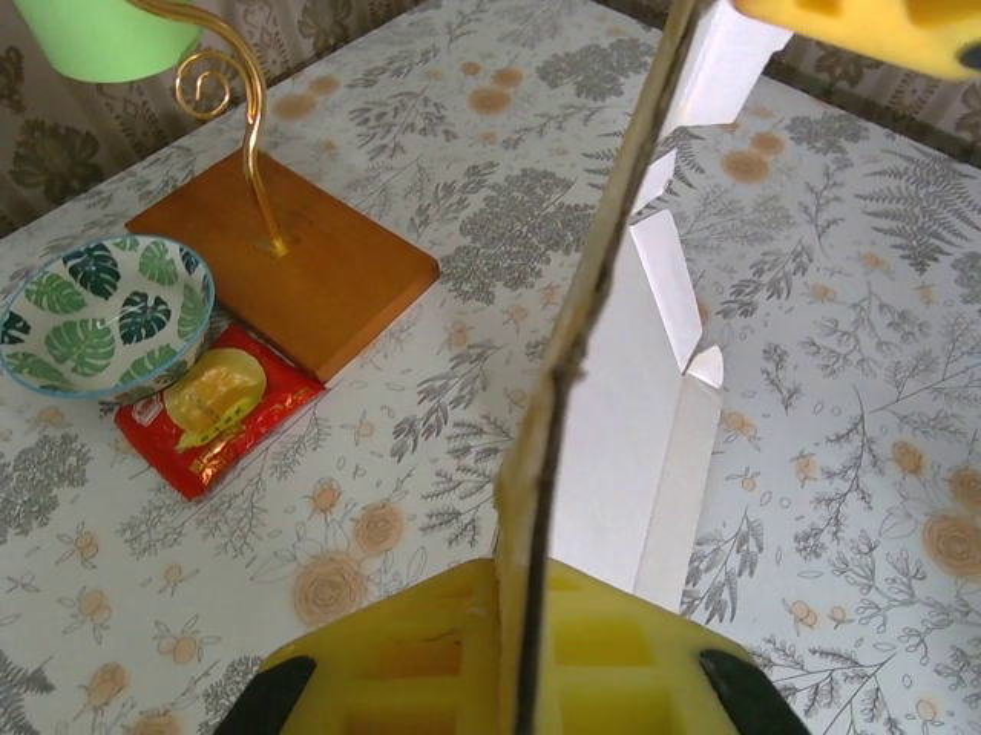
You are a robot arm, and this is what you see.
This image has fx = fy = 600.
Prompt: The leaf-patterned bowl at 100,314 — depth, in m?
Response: 0.399

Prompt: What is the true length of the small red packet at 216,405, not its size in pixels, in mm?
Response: 98

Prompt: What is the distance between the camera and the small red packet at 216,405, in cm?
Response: 37.0

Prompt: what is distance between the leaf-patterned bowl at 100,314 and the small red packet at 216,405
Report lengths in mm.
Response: 114

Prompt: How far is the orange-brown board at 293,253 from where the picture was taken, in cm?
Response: 43.2

